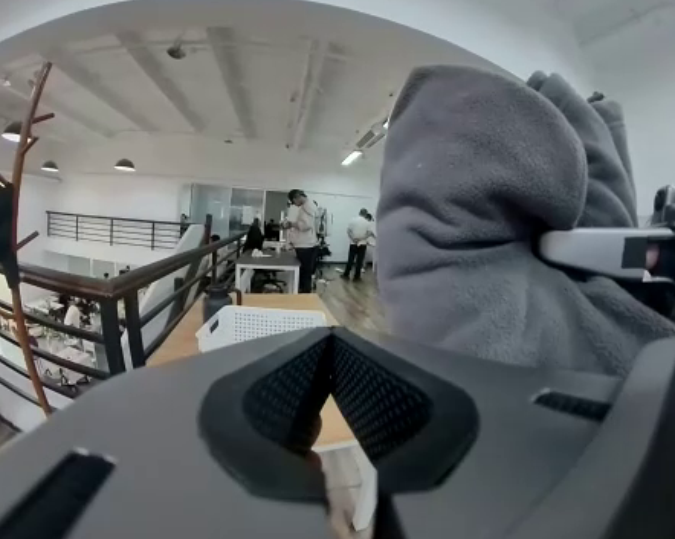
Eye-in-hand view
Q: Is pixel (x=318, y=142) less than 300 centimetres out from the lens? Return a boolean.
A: False
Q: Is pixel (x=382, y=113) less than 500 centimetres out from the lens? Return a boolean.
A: True
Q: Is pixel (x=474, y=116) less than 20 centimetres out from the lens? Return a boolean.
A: True
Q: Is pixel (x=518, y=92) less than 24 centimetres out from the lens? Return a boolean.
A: True
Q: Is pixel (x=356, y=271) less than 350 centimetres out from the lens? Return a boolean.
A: False
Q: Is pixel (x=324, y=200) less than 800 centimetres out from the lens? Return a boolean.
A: True
